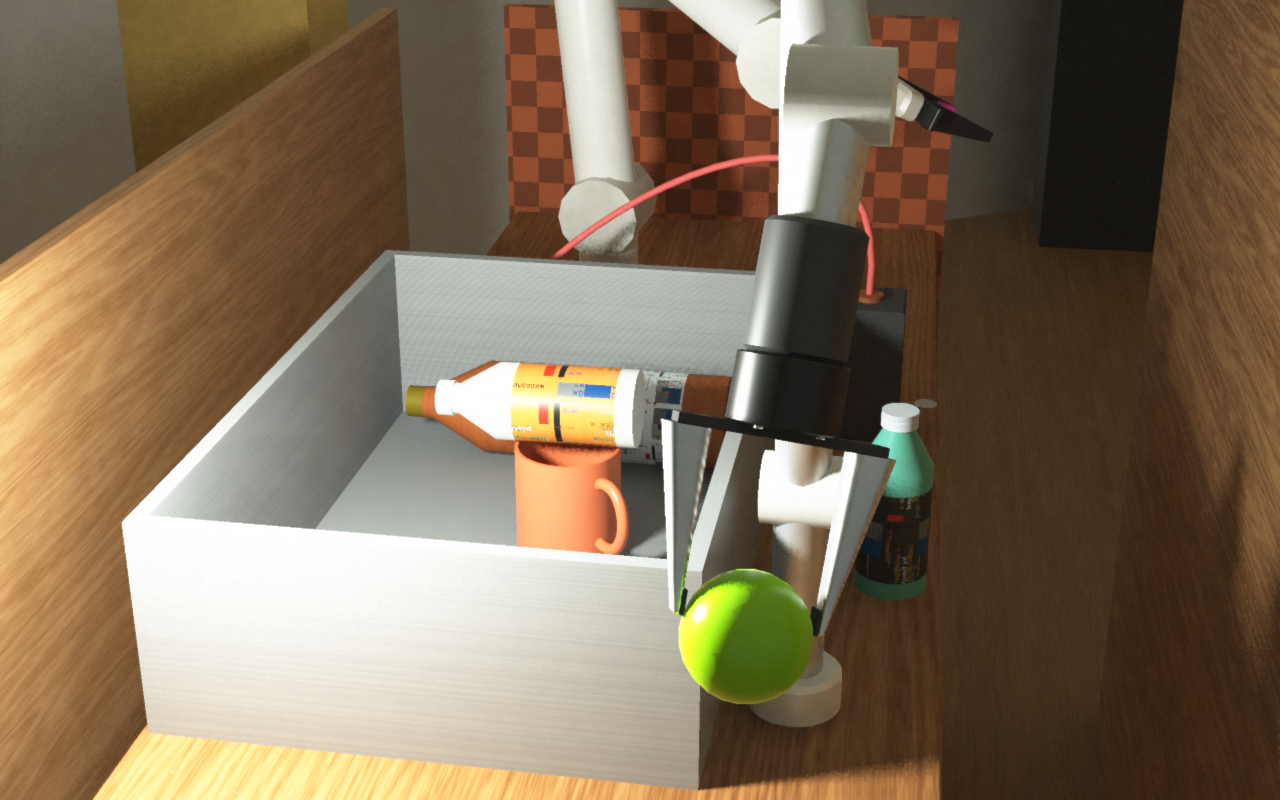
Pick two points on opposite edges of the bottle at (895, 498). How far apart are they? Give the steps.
True span: about 16.5 cm
Endpoints: (888, 599), (903, 403)
Span in the image = sqrt((903 - 888)^2 + (599 - 403)^2) = 197 px
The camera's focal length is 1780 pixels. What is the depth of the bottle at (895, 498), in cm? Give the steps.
Distance from the camera = focal length * true span / span in the image = 1780 * 16.5 / 197 = 149.1 cm
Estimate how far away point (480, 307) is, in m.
1.752
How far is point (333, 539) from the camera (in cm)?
119.3
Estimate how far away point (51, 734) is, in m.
1.501
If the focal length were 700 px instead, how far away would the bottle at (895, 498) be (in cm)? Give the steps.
Distance from the camera = focal length * true span / span in the image = 700 * 16.5 / 197 = 58.6 cm
